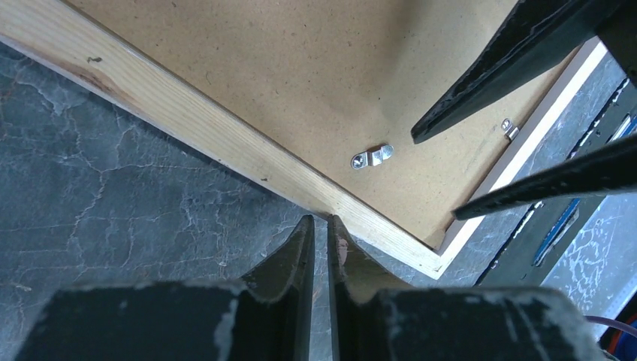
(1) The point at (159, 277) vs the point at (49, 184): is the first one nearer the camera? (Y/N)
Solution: N.
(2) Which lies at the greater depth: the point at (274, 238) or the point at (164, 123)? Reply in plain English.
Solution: Comparing how far the point at (274, 238) and the point at (164, 123) are from the camera, the farther is the point at (274, 238).
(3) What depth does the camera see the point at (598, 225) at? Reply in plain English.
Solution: The scene depth at the point at (598, 225) is 14.7 inches.
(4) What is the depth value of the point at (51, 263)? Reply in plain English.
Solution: The scene depth at the point at (51, 263) is 4.7 inches.
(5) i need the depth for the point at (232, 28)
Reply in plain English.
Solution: The estimated depth of the point at (232, 28) from the camera is 4.2 inches.
